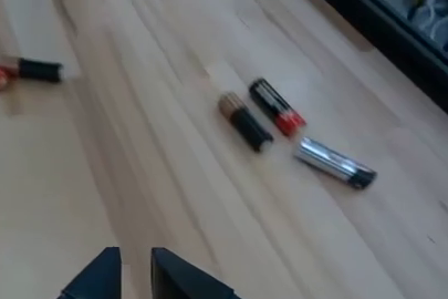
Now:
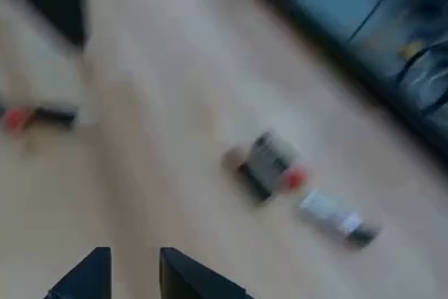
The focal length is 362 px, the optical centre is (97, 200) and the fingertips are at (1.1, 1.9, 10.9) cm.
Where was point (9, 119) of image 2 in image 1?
out of view
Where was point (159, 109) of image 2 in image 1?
[147, 58]
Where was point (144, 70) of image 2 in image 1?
[130, 18]
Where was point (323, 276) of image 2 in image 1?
[322, 220]
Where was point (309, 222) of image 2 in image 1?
[307, 167]
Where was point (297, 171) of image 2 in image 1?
[292, 116]
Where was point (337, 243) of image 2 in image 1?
[337, 186]
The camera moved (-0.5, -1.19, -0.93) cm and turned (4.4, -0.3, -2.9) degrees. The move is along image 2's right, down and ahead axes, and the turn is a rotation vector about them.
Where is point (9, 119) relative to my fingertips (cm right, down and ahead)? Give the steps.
In image 1: out of view, so can't triangulate
Depth by eye: about 28.1 cm
Right of the camera = (x - centre x) * depth / focal length = (9 - 97) * 28.1 / 362 = -6.8 cm
Down from the camera = (y - centre y) * depth / focal length = (119 - 200) * 28.1 / 362 = -6.3 cm
Offset = (right, down, depth) - fingertips = (-6.8, -6.3, 28.1) - (1.1, 1.9, 10.9) = (-7.9, -8.2, 17.2) cm
Between the fingers? no
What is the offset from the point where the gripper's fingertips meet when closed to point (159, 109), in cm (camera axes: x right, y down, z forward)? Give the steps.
In image 1: (147, 58)
Lens distortion: small
Without the rotation = (147, 58) rotated by (-4.4, 0.3, 2.9) degrees = (154, 92)
Parallax in y = 92 - 109 = -17 px
Pixels from centre = 92 - 200 = -108 px
Depth = (focal length * move down - pixels from centre * move ahead) / parallax = (362 * (-1.19) - (-108) * (-0.93)) / (-17) = (-430.78 - 100.44) / (-17) = -531.22 / (-17) = 31.2 cm
Right of the camera = (x - centre x) * depth / focal length = (159 - 97) * 31.2 / 362 = 5.3 cm
Down from the camera = (y - centre y) * depth / focal length = (109 - 200) * 31.2 / 362 = -7.8 cm
Offset = (right, down, depth) - fingertips = (5.3, -7.8, 31.2) - (1.1, 1.9, 10.9) = (4.2, -9.7, 20.3) cm
Between the fingers? no
